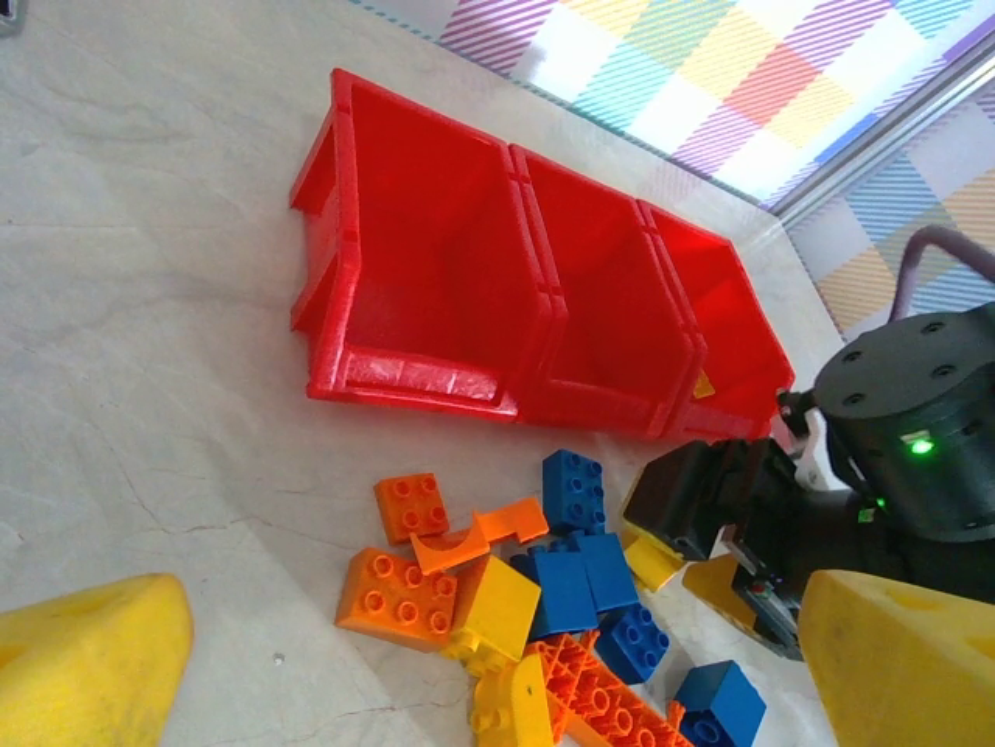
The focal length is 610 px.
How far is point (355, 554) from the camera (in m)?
0.287
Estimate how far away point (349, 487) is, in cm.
30.3
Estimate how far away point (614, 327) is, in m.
0.452
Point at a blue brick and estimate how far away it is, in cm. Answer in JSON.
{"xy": [723, 716], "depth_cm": 32.2}
